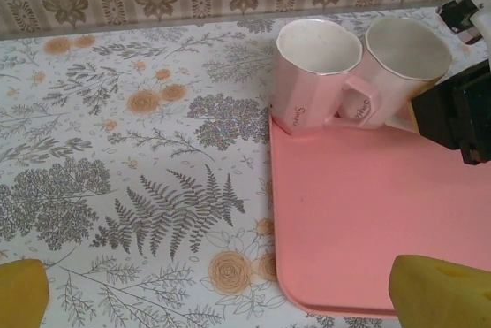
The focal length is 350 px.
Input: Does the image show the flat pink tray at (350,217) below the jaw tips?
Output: No.
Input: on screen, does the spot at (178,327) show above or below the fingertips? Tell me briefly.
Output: The spot at (178,327) appears below the fingertips in the 2D image.
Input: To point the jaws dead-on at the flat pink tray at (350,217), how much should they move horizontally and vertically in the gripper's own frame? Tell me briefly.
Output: You'd move 138 mm right and 144 mm down.
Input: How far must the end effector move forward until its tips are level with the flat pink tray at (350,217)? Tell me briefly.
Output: Roughly 213 mm ahead of the tips.
